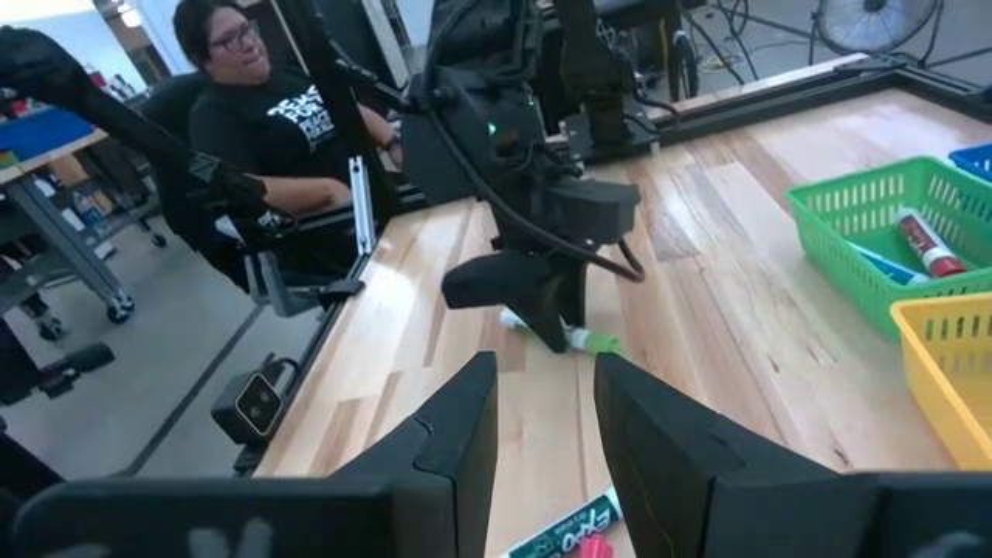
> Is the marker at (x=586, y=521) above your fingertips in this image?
No.
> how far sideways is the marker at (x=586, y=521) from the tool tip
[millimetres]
Maybe 40 millimetres right.
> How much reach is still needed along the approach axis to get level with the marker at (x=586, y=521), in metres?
Roughly 0.124 metres.
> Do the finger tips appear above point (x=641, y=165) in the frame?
No.
